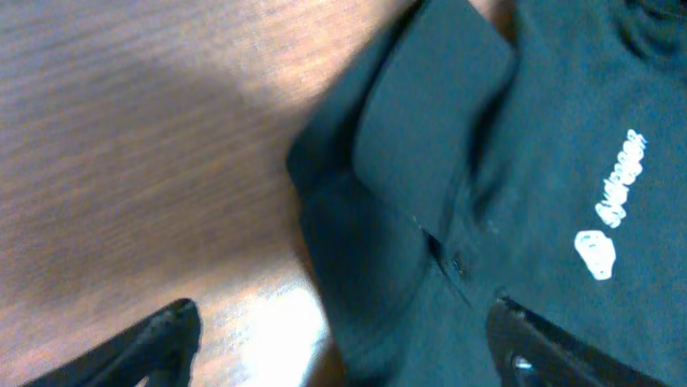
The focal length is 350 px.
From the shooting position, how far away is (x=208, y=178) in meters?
0.148

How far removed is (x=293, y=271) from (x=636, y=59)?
0.242 meters

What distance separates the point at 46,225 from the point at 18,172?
22 mm

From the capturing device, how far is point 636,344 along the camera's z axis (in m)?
0.195

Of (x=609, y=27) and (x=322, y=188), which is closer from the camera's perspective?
(x=322, y=188)

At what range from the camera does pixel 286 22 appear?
165 millimetres

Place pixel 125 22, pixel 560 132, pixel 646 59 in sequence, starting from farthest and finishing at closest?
pixel 646 59 > pixel 560 132 > pixel 125 22

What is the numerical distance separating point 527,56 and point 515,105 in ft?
0.105

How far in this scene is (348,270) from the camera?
0.483ft

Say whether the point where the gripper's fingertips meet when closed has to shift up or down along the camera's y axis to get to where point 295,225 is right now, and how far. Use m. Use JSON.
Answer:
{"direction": "up", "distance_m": 0.020}

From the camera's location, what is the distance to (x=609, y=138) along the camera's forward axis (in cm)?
20.2

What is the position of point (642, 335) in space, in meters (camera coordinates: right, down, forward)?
(0.169, 0.081, 0.196)

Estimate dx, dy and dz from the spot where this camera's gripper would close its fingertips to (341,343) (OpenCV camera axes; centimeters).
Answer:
(-0.1, 2.8, 4.9)

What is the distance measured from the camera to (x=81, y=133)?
13.8cm

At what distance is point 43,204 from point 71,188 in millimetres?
11

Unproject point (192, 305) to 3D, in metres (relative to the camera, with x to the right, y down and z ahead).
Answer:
(-0.041, 0.030, 0.093)

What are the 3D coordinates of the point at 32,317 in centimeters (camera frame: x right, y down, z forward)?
(-11.5, 4.5, 12.7)

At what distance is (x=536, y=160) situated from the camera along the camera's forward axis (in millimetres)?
181

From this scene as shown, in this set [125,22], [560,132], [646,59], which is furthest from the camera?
[646,59]

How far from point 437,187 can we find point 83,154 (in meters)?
0.149

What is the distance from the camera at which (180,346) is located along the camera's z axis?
86mm

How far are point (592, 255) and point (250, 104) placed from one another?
19.7cm

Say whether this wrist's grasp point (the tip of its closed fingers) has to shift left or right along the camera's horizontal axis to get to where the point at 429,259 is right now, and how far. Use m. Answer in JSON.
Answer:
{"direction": "right", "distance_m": 0.039}

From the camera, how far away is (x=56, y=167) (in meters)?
0.134

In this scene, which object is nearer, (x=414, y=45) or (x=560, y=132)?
(x=414, y=45)

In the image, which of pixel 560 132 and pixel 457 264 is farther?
pixel 560 132

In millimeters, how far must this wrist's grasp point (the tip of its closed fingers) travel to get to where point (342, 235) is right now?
56
